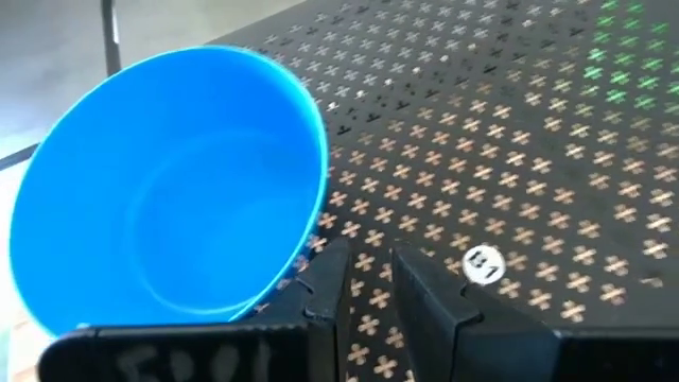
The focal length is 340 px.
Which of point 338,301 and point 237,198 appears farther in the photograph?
point 237,198

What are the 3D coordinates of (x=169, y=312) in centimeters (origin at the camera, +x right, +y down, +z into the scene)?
(-7.3, 5.0, 14.4)

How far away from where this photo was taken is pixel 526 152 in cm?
15.3

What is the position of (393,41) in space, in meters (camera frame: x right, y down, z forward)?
(0.028, -0.084, 0.188)

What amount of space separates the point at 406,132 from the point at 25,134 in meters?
2.215

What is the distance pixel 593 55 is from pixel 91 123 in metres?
0.232

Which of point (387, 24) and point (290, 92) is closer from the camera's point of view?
point (290, 92)

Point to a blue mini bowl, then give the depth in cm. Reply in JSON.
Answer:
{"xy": [170, 191], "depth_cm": 16.8}

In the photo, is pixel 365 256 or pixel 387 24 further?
pixel 387 24

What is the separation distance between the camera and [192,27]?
175.0 centimetres

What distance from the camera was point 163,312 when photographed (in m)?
0.144

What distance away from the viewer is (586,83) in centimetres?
16.0

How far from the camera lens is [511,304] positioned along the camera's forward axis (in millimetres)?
130

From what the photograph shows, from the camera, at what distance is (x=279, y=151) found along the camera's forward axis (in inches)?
6.32

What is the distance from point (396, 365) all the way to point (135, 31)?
2244mm

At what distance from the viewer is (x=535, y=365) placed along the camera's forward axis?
1.59 inches

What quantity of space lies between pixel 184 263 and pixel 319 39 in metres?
0.141

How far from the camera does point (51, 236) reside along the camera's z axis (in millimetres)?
131
